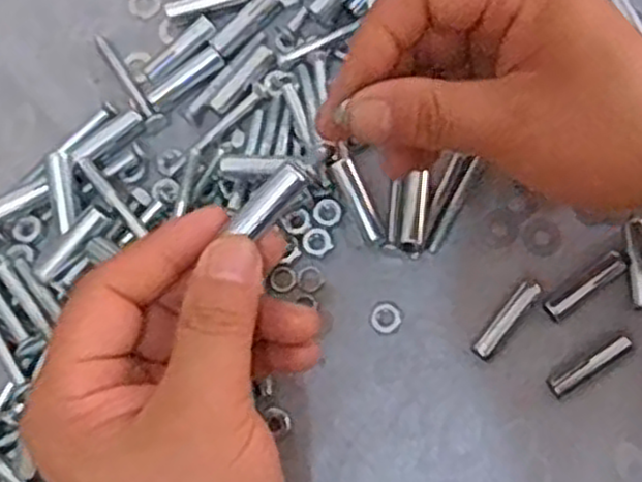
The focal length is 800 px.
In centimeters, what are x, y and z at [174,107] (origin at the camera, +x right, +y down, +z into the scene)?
(-6.7, -6.3, 38.7)

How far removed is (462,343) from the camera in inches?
13.42

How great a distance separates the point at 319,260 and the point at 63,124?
0.458ft

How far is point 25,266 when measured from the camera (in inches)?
14.49

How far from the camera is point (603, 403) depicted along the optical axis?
32.5 centimetres

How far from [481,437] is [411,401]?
33 mm

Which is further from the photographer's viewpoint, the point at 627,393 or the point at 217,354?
the point at 627,393

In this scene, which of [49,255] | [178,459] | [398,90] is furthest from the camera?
[49,255]

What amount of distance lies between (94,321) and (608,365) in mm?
205

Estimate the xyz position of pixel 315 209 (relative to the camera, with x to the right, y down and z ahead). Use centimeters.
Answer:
(-0.2, -1.4, 36.2)

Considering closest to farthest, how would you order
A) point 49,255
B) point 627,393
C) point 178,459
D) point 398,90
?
point 178,459 → point 398,90 → point 627,393 → point 49,255

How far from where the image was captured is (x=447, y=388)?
338 mm

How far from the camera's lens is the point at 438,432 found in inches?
13.17

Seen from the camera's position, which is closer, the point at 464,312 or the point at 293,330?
the point at 293,330

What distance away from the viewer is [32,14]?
41.5 cm

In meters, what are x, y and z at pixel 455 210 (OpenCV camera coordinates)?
(0.060, -0.014, 0.350)

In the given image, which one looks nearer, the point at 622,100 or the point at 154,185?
the point at 622,100

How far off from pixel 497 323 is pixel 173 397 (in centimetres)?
14.8

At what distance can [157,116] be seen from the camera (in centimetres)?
38.4

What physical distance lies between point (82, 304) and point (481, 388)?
0.544 ft

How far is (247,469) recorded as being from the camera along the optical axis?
9.48 inches

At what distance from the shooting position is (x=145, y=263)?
0.269m

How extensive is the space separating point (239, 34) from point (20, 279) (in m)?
0.148
